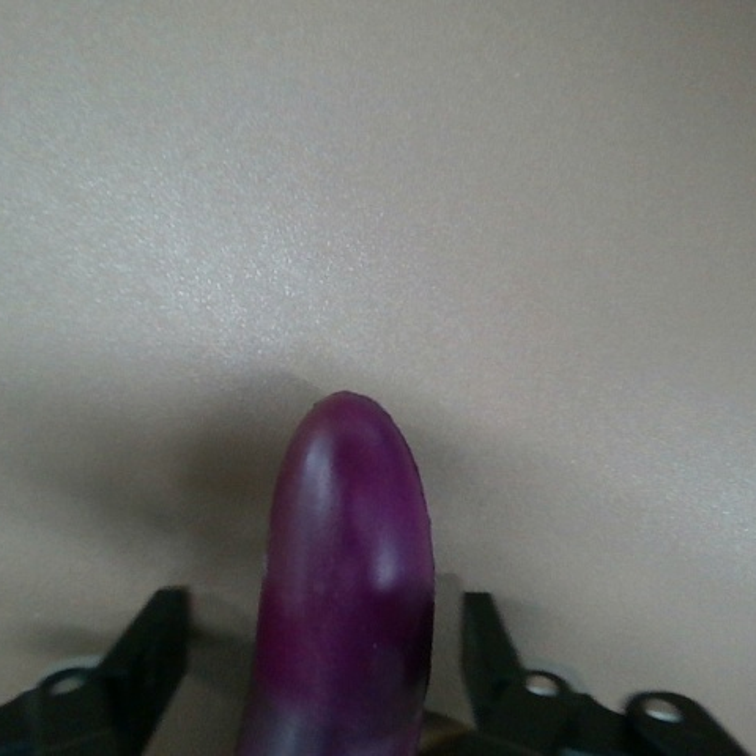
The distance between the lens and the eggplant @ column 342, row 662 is 13 centimetres.
